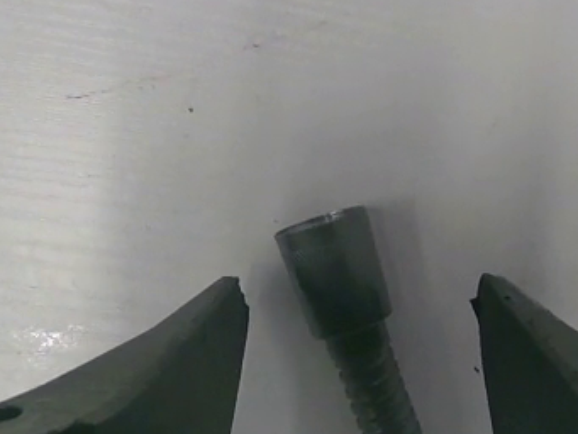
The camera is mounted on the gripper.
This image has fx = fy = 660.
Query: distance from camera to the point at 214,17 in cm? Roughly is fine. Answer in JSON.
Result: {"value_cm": 16}
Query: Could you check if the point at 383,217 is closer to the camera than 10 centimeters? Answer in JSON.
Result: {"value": false}
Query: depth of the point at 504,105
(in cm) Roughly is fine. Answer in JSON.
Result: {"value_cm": 16}
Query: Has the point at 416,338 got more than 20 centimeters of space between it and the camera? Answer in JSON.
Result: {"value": false}
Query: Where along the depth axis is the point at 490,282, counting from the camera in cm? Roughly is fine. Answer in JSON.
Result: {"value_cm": 14}
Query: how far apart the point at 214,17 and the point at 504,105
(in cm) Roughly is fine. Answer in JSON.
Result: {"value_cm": 7}
